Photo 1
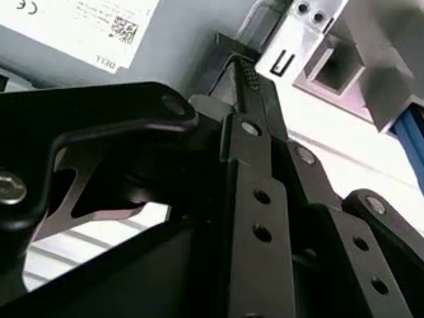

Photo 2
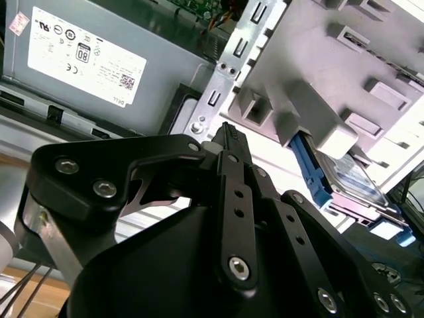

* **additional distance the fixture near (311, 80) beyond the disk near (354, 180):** 5.0 cm
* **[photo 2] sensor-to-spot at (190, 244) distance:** 7.4 cm
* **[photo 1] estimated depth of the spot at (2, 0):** 19.8 cm
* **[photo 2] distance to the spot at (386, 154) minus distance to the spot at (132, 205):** 30.4 cm
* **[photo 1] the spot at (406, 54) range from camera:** 34.0 cm
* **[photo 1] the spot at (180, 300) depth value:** 7.5 cm
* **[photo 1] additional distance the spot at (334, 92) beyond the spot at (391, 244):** 23.4 cm
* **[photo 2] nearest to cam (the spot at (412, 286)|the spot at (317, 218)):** the spot at (317, 218)
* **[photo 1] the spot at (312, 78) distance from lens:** 33.7 cm
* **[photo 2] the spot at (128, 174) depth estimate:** 8.4 cm
